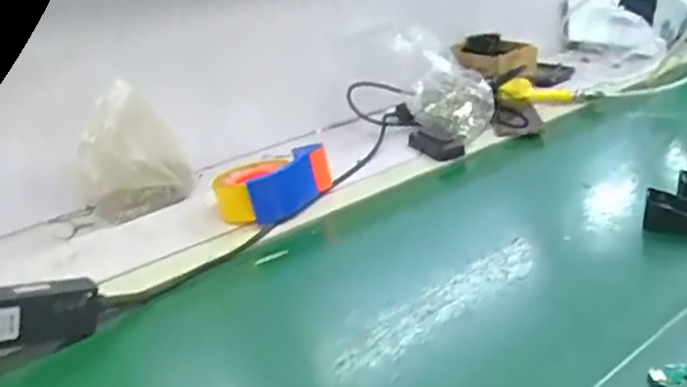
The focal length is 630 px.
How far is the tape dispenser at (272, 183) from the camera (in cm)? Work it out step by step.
Endpoints: (218, 206), (330, 171)
Actual size: about 15.9 cm
Size in pixels = sqrt((330 - 218)^2 + (206 - 171)^2) = 117 px
Distance from the camera = focal length * actual size / size in pixels = 630 * 15.9 / 117 = 85.6 cm
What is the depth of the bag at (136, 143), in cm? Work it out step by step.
Endpoints: (116, 80), (170, 205)
Actual size: about 18.6 cm
Size in pixels = sqrt((170 - 116)^2 + (205 - 80)^2) = 136 px
Distance from the camera = focal length * actual size / size in pixels = 630 * 18.6 / 136 = 86.2 cm
